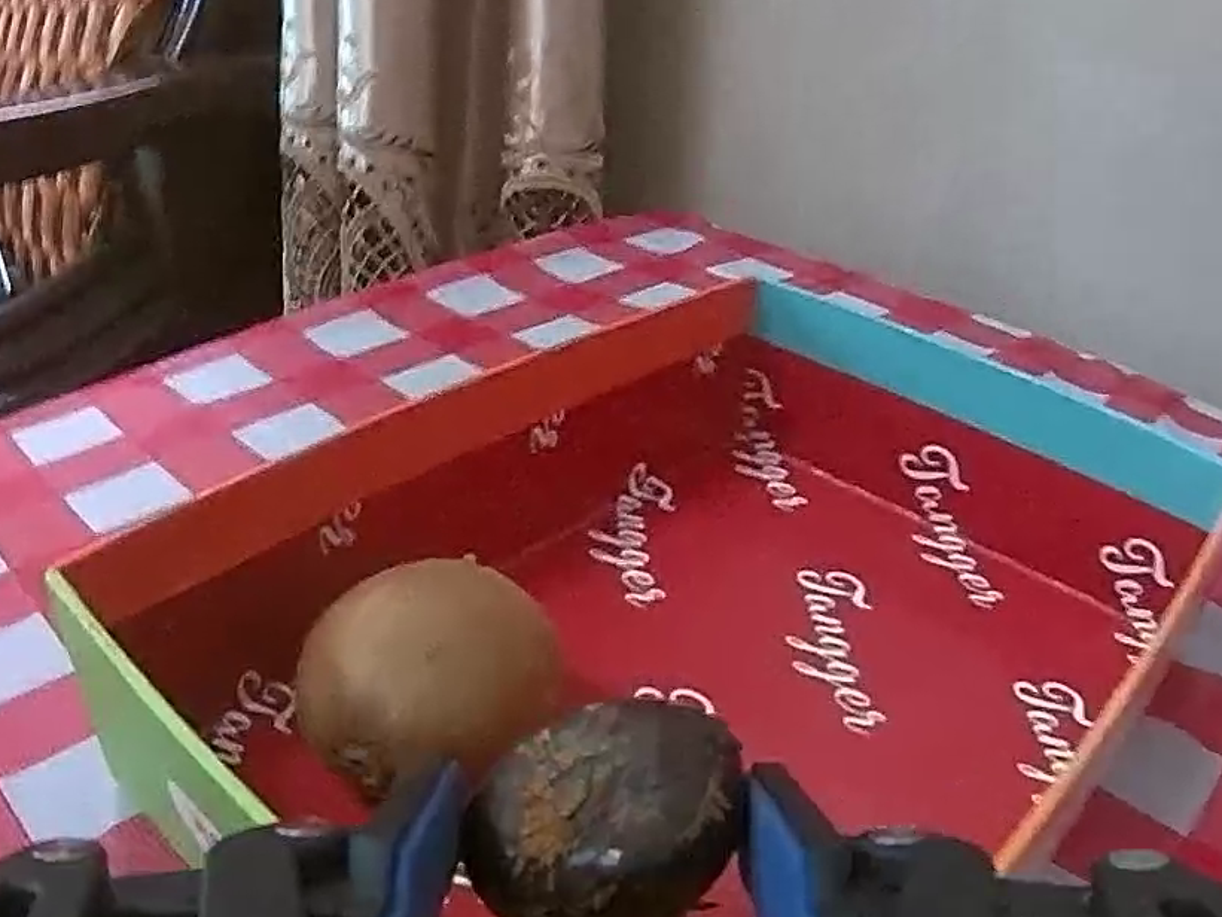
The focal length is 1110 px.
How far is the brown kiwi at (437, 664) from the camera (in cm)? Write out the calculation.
True size ≈ 5.3 cm
Edges: (323, 757), (525, 593)
Size in the image = sqrt((525 - 323)^2 + (757 - 593)^2) = 260 px
Distance from the camera = focal length * true size / size in the image = 1110 * 5.3 / 260 = 22.6 cm
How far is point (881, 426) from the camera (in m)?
0.329
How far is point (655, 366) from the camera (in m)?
0.321
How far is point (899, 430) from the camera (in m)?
0.326
